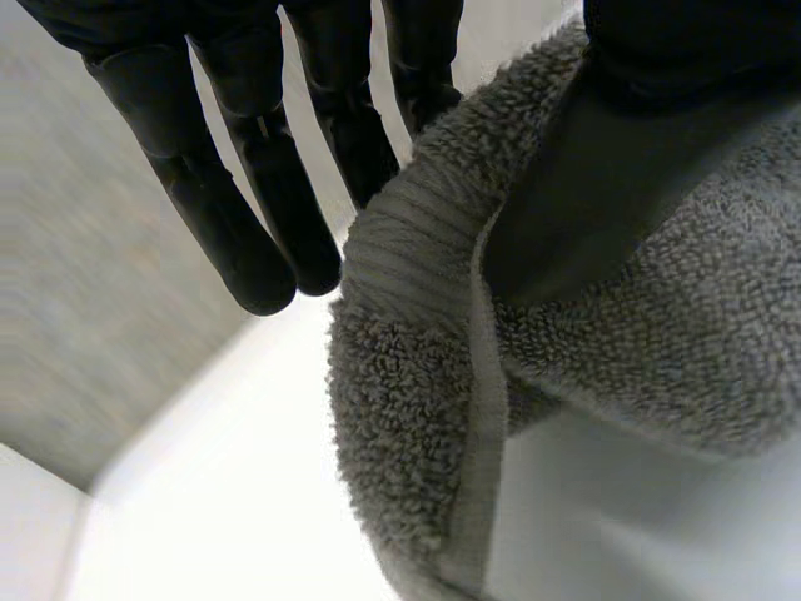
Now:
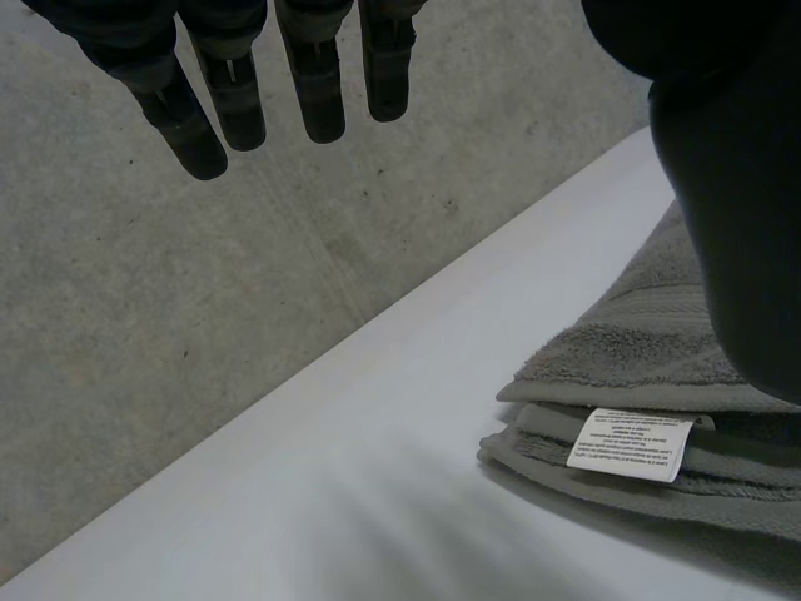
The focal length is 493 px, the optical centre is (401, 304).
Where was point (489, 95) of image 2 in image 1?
out of view
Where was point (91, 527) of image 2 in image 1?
[191, 389]
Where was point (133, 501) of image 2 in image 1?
[220, 364]
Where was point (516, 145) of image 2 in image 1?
out of view
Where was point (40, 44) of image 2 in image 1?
out of view
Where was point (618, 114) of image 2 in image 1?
out of view
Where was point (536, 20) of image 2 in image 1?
out of view
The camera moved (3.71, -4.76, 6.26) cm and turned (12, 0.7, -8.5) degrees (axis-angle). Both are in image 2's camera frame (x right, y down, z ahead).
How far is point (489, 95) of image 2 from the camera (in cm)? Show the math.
Same point in image 1: out of view, so can't triangulate
Estimated depth ≈ 76.4 cm
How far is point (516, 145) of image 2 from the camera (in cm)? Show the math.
Same point in image 1: out of view, so can't triangulate
Estimated depth ≈ 78.9 cm
